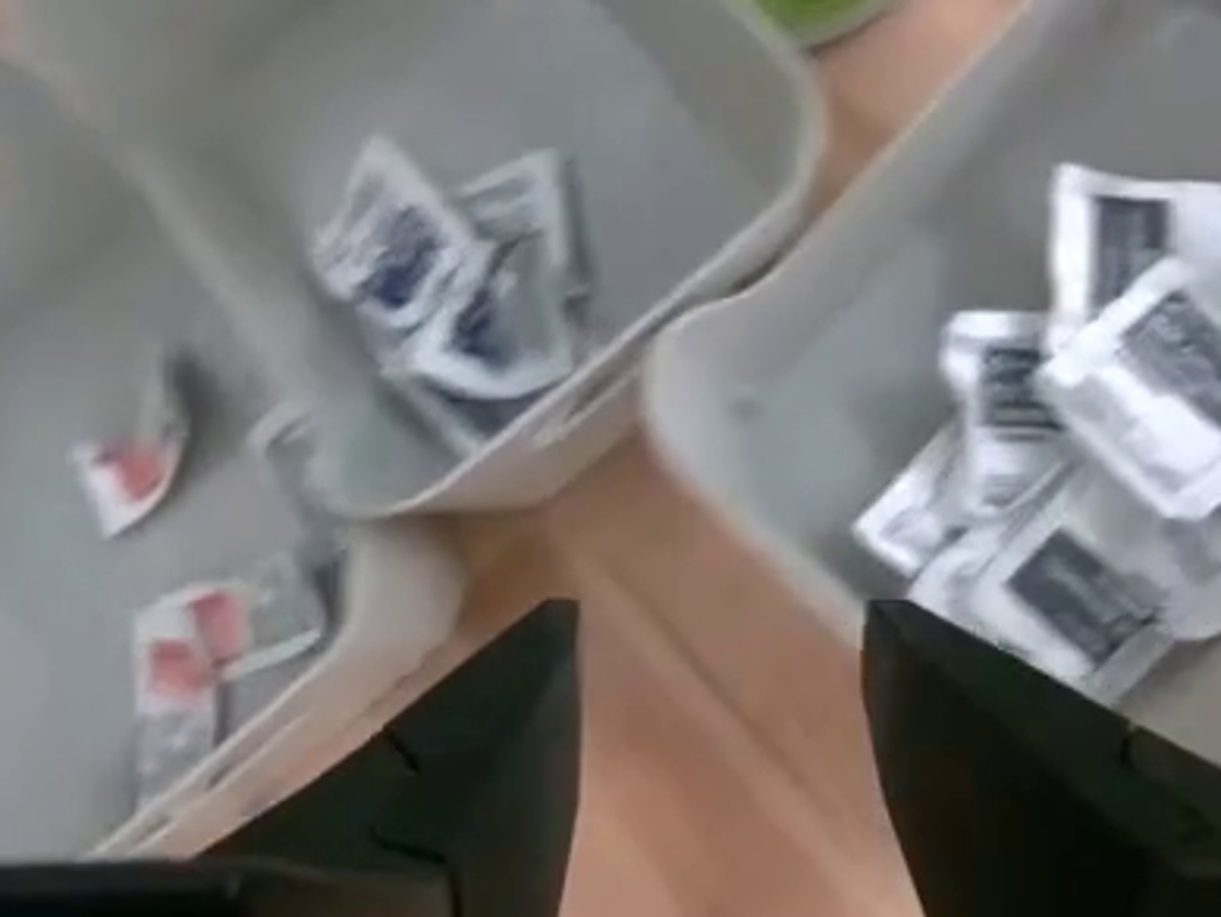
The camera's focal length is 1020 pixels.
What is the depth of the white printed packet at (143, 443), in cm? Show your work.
Physical size ≈ 4.6 cm
Edge pixels: (91, 507), (183, 397)
Apparent size = √((183 - 91)² + (507 - 397)²) = 143 px
Depth = focal length × physical size / apparent size = 1020 × 4.6 / 143 = 32.8 cm
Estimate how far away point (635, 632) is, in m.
0.282
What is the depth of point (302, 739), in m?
0.267
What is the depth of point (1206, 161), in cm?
26.3
